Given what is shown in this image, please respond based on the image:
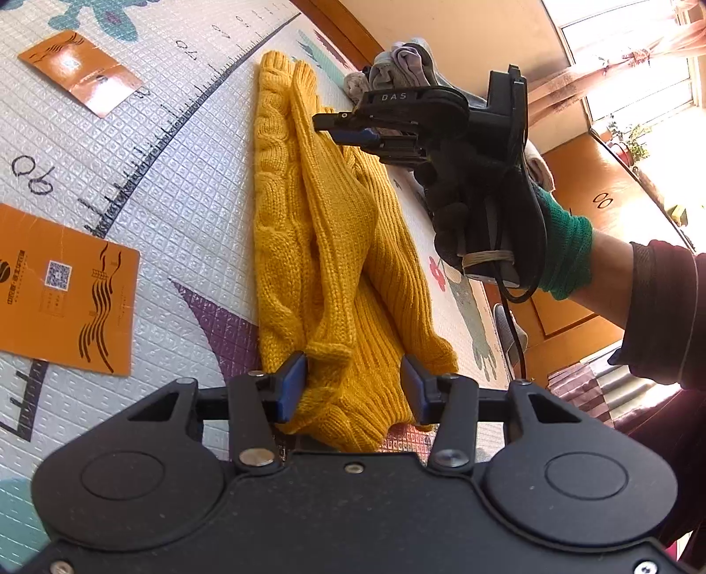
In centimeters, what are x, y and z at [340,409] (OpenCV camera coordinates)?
(-0.8, 6.7, 16.9)

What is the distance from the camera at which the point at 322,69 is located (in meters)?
0.525

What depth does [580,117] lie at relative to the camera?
4.772 feet

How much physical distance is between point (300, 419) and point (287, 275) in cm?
7.8

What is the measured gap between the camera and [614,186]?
130.1 centimetres

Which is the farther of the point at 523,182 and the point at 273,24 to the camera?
the point at 273,24

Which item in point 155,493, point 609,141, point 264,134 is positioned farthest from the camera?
point 609,141

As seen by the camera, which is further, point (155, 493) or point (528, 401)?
point (528, 401)

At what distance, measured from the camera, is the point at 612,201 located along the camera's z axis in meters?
1.281

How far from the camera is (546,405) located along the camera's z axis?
77 millimetres

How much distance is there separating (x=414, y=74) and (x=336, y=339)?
54.6cm

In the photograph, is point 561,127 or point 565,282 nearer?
point 565,282

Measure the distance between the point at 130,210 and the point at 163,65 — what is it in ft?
0.481

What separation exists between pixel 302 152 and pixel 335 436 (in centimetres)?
19.0

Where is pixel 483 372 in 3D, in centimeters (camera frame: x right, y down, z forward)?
(21.9, 14.9, 51.5)

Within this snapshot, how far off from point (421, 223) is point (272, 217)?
16.43 inches

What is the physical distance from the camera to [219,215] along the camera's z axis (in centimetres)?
18.1

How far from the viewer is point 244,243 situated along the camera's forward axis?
189 millimetres

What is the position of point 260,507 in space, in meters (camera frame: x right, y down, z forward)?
(-0.016, 0.039, 0.046)

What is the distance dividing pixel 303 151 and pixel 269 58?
0.601ft

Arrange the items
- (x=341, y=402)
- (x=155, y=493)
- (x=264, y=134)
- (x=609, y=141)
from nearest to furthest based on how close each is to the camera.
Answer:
1. (x=155, y=493)
2. (x=341, y=402)
3. (x=264, y=134)
4. (x=609, y=141)

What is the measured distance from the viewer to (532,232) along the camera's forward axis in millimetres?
208

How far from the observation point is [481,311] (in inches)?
27.56
